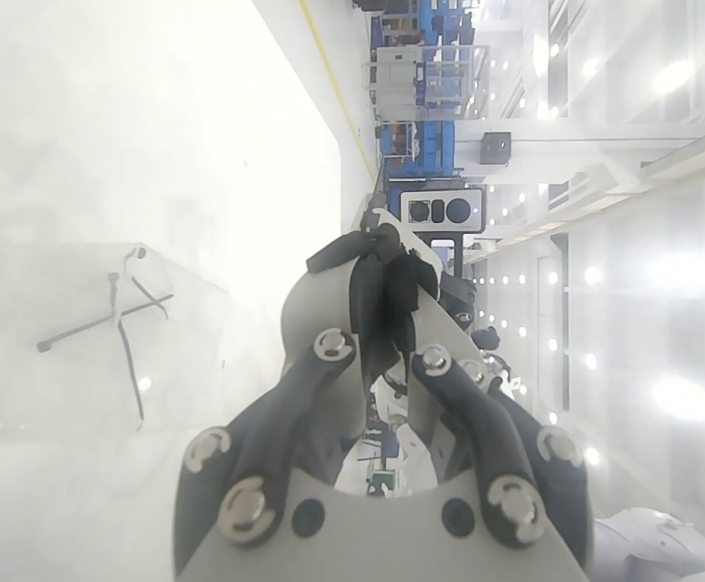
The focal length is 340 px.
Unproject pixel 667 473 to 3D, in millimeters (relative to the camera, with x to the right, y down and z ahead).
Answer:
(3747, 2149, 3851)

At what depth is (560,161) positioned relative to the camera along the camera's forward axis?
4584 mm

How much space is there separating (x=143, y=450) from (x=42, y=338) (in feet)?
0.36

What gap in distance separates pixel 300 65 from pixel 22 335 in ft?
8.50

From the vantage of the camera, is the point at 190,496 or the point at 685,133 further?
the point at 685,133

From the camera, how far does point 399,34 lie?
4.45 m

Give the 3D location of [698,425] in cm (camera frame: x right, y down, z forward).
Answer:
(388.3, 150.0, 356.0)

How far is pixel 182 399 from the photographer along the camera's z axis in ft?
0.98

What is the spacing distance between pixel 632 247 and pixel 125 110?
577.4 cm

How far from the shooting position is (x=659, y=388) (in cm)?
396.1

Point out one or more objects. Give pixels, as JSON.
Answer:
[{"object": "clear plastic tray", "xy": [185, 329]}]

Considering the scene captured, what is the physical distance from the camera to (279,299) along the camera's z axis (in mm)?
478

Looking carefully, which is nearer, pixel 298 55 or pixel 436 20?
pixel 298 55

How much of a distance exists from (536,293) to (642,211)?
2.16 metres

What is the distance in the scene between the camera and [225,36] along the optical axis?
1.094 ft

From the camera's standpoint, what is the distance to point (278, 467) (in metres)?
0.07

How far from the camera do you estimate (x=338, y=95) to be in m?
3.10

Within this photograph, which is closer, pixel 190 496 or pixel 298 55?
pixel 190 496
